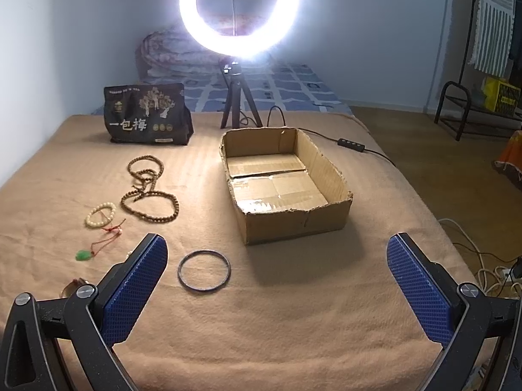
The distance from the camera to the cardboard box at (288, 192) is 47.0 cm.
The estimated width of the cardboard box at (288, 192) is 19.5 cm.
Of the pair the black tripod at (236, 84) and the clothes rack, the one farther out is the clothes rack.
